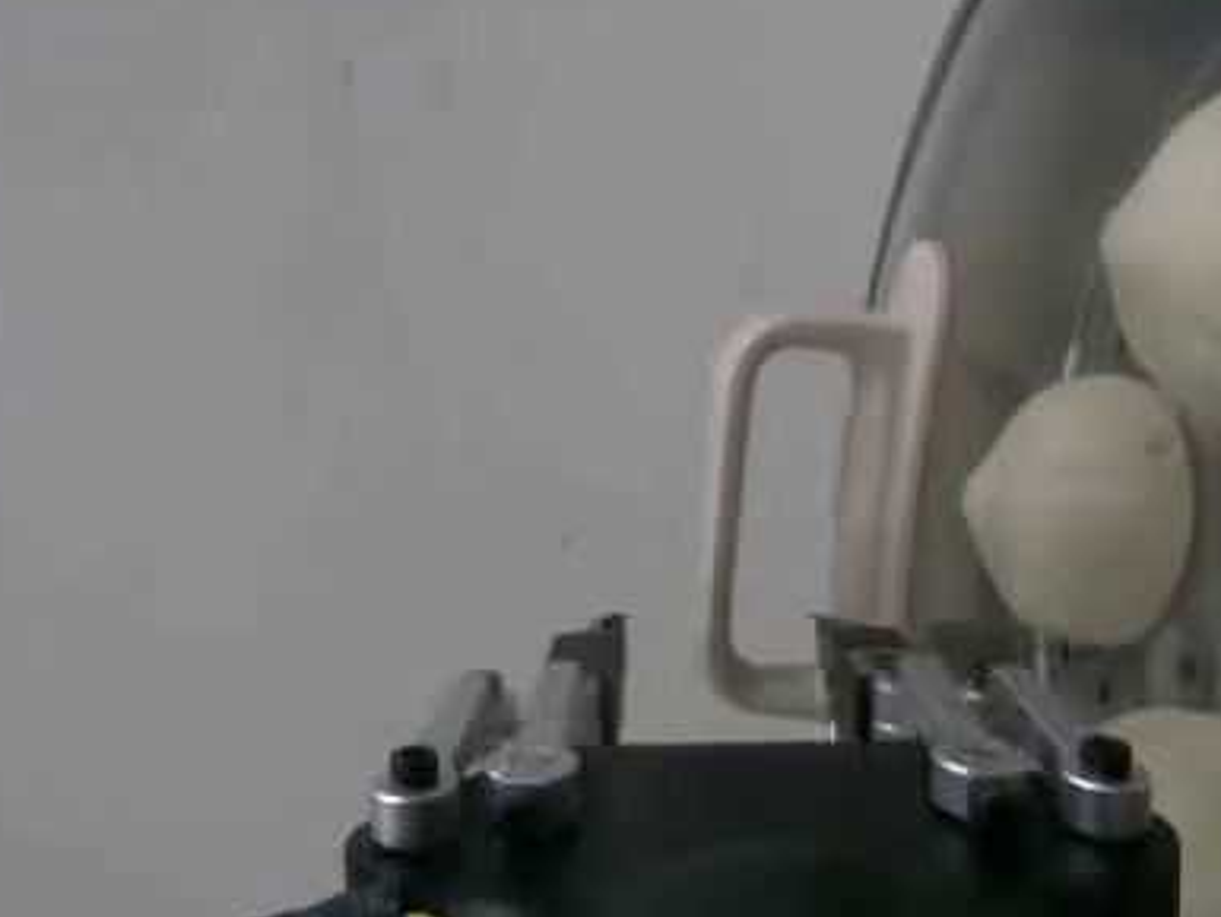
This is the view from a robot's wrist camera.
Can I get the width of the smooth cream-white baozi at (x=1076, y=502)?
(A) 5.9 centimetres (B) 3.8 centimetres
(A)
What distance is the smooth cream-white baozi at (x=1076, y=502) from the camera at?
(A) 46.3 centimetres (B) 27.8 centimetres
(B)
